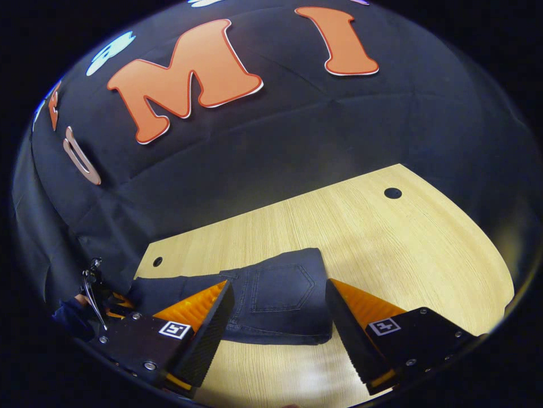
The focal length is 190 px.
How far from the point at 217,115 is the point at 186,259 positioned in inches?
19.62

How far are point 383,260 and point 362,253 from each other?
54 mm

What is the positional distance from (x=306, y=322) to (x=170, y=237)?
2.088ft

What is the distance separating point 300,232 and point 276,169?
0.694 feet

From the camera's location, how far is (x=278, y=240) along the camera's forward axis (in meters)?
0.475

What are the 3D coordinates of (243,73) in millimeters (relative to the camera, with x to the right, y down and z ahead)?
(-64, -333, 303)

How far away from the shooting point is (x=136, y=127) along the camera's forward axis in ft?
1.120

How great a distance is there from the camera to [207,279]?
41.0cm

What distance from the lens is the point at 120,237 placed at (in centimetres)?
55.8

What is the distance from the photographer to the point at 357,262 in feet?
1.106

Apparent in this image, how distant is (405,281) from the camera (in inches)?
9.85

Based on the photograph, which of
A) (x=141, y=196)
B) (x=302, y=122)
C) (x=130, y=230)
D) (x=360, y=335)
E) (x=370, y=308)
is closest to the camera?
(x=360, y=335)

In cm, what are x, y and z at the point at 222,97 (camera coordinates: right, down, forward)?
(-11.5, -27.9, 34.1)

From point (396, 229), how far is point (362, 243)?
97mm

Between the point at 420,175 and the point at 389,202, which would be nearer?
the point at 389,202

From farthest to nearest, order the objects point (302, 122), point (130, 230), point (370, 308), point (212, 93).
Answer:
point (130, 230) → point (302, 122) → point (212, 93) → point (370, 308)

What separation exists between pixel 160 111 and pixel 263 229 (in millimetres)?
471

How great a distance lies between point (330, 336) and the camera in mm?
206

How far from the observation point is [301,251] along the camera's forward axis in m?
0.376

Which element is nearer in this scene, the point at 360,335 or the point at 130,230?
the point at 360,335

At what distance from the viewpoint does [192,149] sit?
42.7cm

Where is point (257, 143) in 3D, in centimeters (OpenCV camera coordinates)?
(-3.7, -17.7, 44.4)

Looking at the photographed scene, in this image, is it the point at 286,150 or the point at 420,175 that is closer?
the point at 286,150
